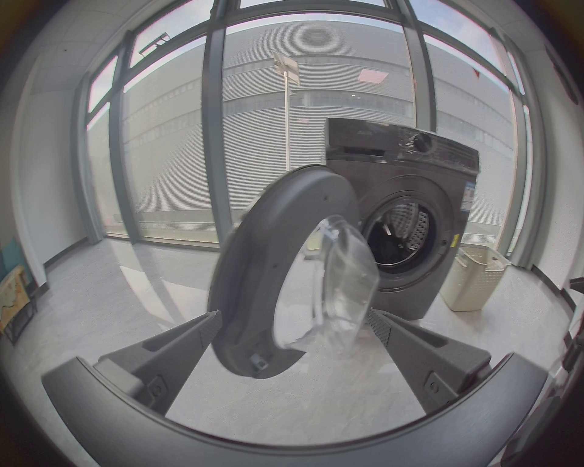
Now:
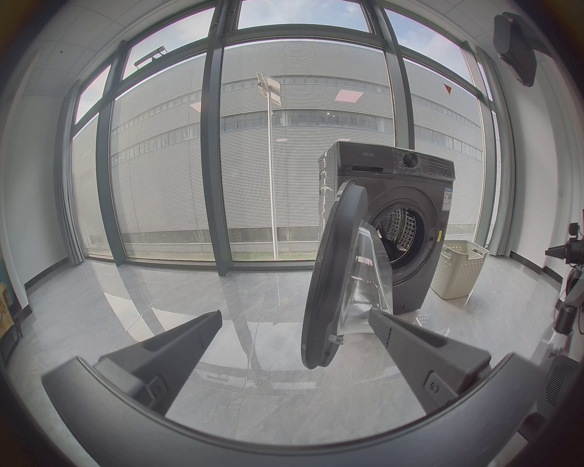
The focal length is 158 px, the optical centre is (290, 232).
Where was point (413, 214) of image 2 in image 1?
[425, 210]
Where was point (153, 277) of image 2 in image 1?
[166, 254]
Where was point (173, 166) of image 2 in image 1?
[184, 150]
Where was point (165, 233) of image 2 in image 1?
[179, 213]
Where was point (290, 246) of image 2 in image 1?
hidden
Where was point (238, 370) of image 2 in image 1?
hidden
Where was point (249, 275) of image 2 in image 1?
hidden
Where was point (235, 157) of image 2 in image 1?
[242, 140]
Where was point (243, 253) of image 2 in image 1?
hidden
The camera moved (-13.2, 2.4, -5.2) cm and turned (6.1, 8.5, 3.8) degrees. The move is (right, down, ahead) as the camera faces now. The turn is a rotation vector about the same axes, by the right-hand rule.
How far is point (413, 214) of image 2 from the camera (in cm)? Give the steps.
Same point in image 1: (425, 210)
Lens distortion: too large to triangulate
Estimated depth ≈ 59.9 cm
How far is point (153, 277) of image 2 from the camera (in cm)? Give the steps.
Same point in image 1: (166, 254)
Lens distortion: too large to triangulate
Estimated depth ≈ 111.0 cm
